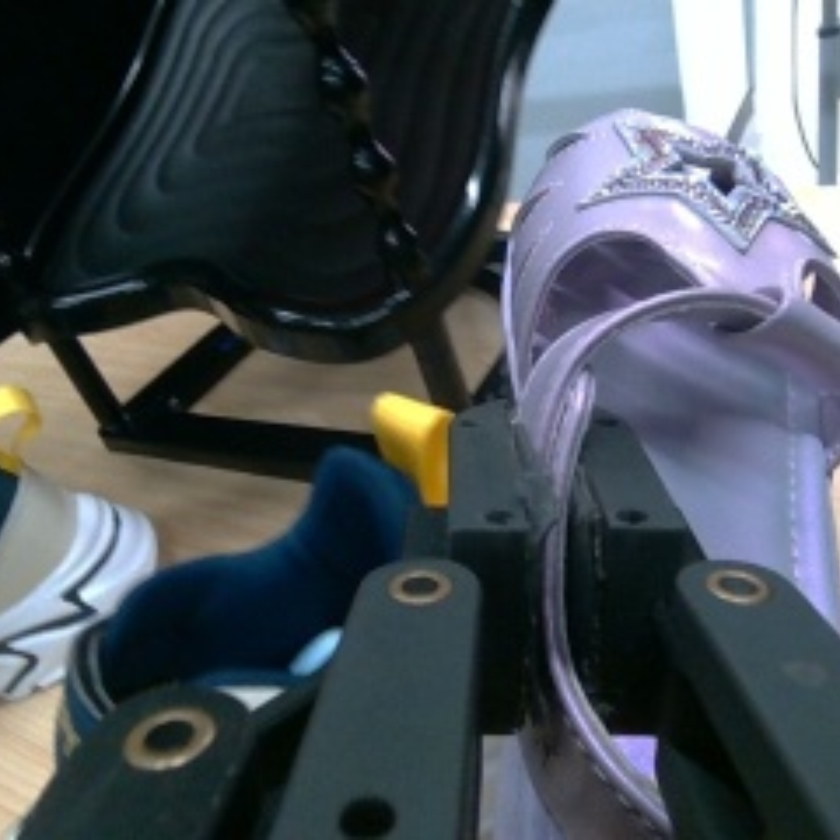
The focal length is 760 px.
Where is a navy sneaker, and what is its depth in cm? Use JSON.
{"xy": [229, 621], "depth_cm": 21.7}
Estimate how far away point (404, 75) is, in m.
0.34
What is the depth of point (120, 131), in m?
0.44
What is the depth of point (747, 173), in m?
0.13
